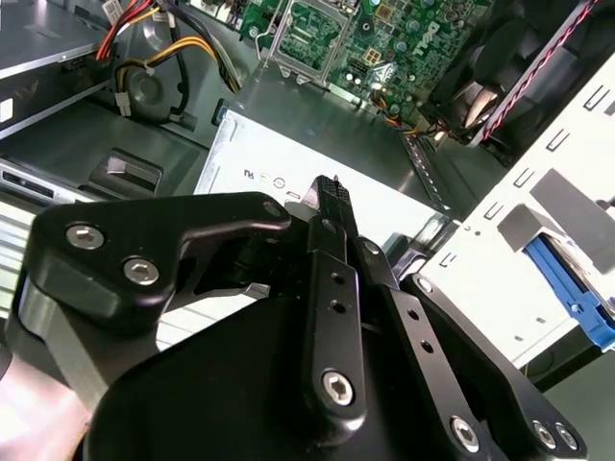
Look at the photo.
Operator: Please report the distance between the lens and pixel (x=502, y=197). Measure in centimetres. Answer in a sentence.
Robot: Pixel (x=502, y=197) is at a depth of 19.5 centimeters.
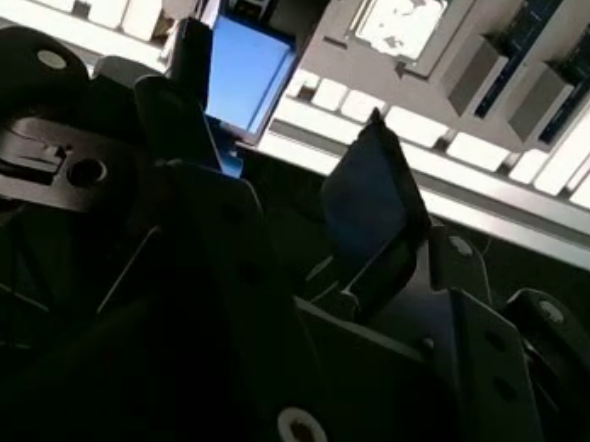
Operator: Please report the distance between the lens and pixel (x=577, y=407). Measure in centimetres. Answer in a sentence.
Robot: Pixel (x=577, y=407) is at a depth of 10.8 centimeters.
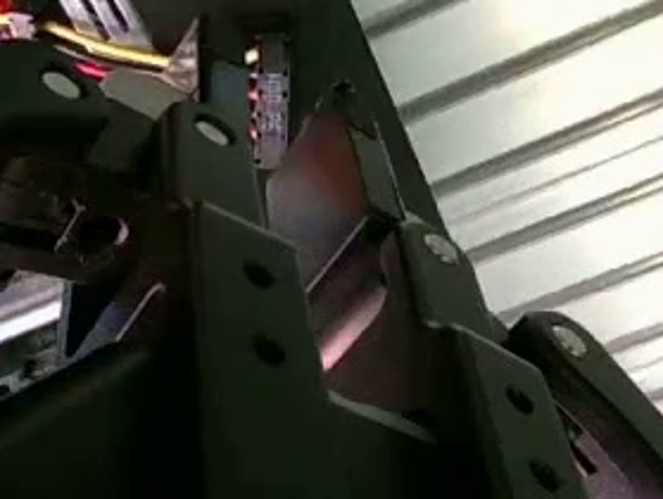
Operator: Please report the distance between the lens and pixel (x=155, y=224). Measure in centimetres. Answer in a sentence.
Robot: Pixel (x=155, y=224) is at a depth of 10.3 centimeters.
